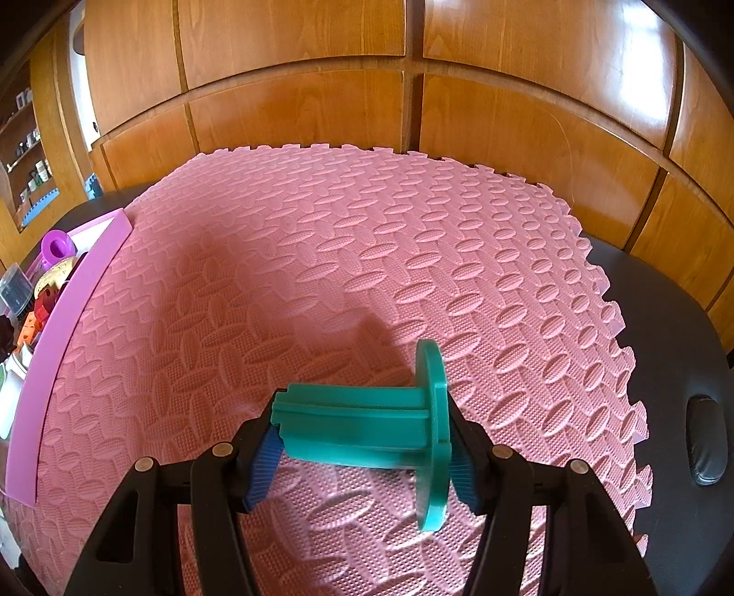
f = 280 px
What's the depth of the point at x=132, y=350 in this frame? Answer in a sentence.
That's 13.8 centimetres.
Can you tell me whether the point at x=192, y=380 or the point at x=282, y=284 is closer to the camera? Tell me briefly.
The point at x=192, y=380, it seems.
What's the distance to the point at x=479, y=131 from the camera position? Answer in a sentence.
It's roughly 27.7 centimetres from the lens.
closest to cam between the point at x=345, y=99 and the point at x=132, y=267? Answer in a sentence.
The point at x=132, y=267 is closer.
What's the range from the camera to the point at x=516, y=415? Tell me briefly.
11.8 centimetres.
